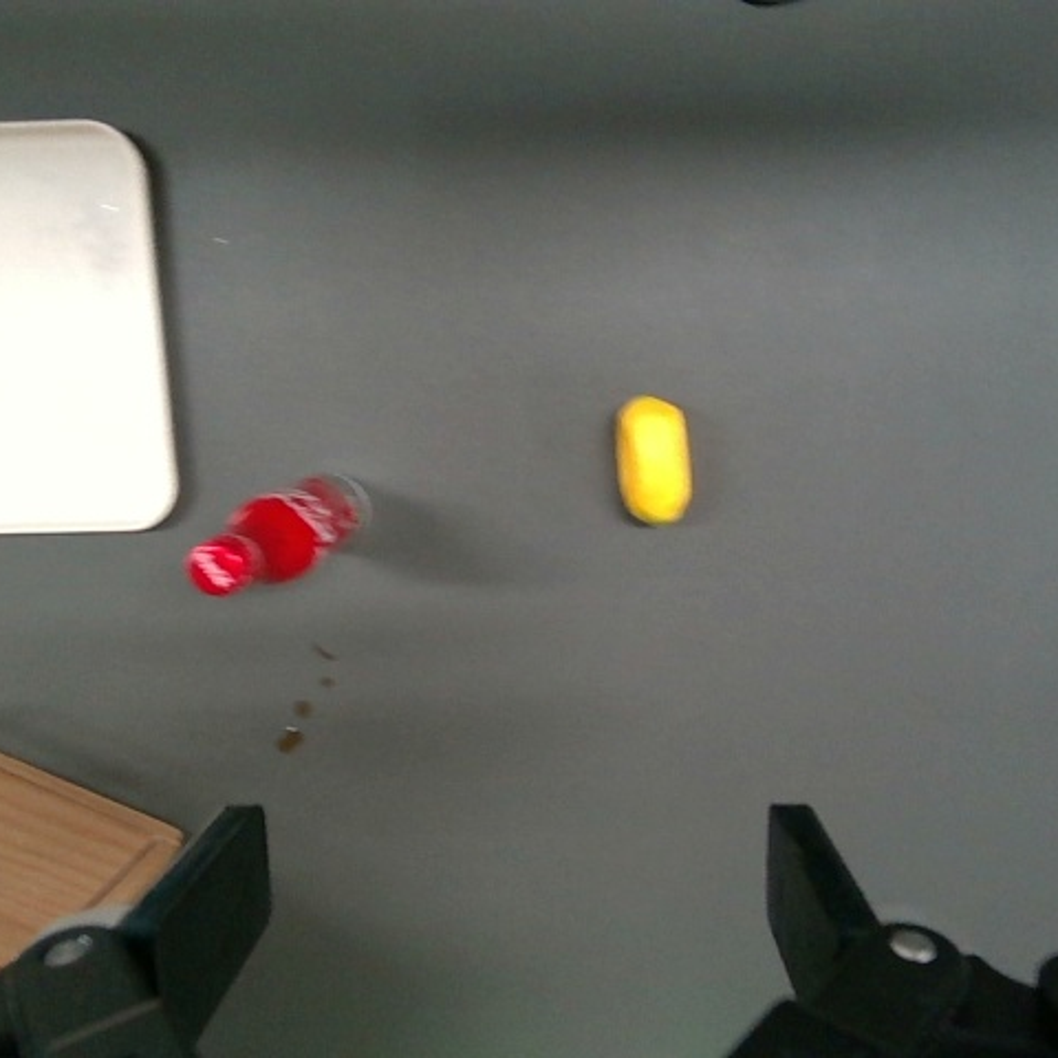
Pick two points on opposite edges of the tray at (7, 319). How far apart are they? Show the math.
Real size ≈ 27.1 cm
Endpoints: (4, 124), (12, 532)
Size in the image = √((12 - 4)² + (532 - 124)²) = 408 px
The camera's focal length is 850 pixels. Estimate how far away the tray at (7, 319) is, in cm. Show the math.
Depth = focal length × real size / size in the image = 850 × 27.1 / 408 = 56.5 cm
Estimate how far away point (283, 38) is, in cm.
53.7
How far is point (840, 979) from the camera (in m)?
0.090
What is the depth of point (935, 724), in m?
0.609
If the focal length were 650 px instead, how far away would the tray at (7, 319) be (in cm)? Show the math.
Depth = focal length × real size / size in the image = 650 × 27.1 / 408 = 43.2 cm
